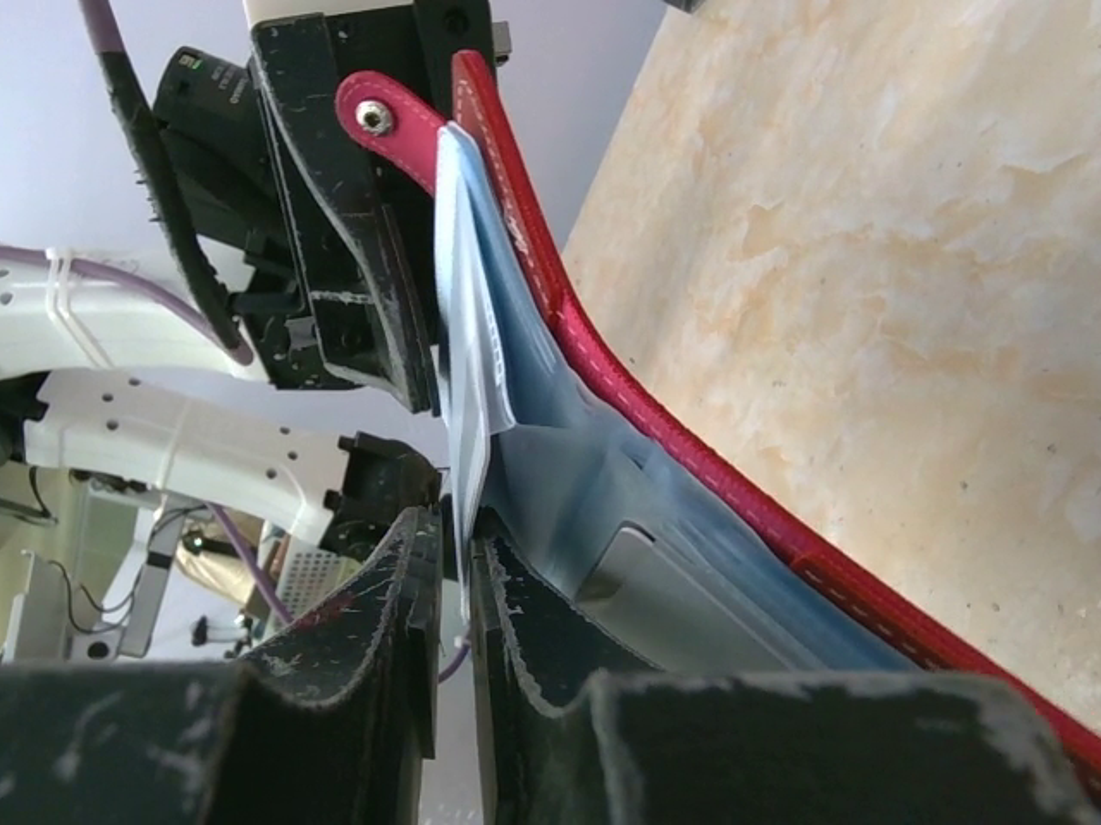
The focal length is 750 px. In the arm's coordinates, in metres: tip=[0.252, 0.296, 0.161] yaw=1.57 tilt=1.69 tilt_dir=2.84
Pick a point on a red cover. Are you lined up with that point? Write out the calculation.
Red cover: pixel (828, 568)
Where the gripper would land if lowered straight down: (1026, 697)
Error right in the image ≈ 0.041 m, ignoring height (the point only appears left of the landing spot because of the viewpoint)
Error up in the image ≈ -0.040 m, ignoring height (the point only appears above the landing spot because of the viewpoint)
Image right, in the arm's axes = (cos(yaw), sin(yaw)) = (cos(1.57), sin(1.57)) = (0.001, 1.000)
Image up, in the arm's axes = (-sin(yaw), cos(yaw)) = (-1.000, 0.001)
Move = error right · image right + error up · image up = 0.041 · (0.001, 1.000) + (-0.040) · (-1.000, 0.001) = (0.040, 0.041) m
Target = tip + move = (0.252, 0.296) + (0.040, 0.041) = (0.292, 0.337) m
Distance to move = √(0.040² + 0.041²) = 0.057 m
Lined up (within 0.02 m)? 0.057 ≥ 0.02, so no
